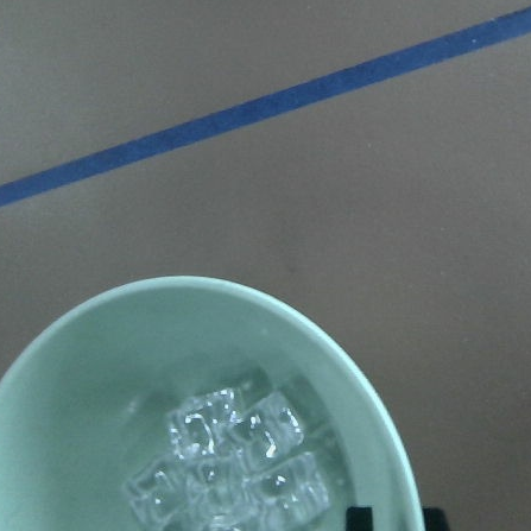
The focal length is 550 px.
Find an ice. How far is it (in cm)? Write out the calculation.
Location: (291, 492)
Endpoints: (262, 504), (322, 482)
Size in the image = sqrt((322 - 262)^2 + (504 - 482)^2) = 64 px
True size: about 2.1 cm
Distance from the camera = focal length * true size / size in the image = 550 * 2.1 / 64 = 18.0 cm
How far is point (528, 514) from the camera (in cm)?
16.7
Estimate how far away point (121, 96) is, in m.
0.237
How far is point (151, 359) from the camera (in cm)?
18.7
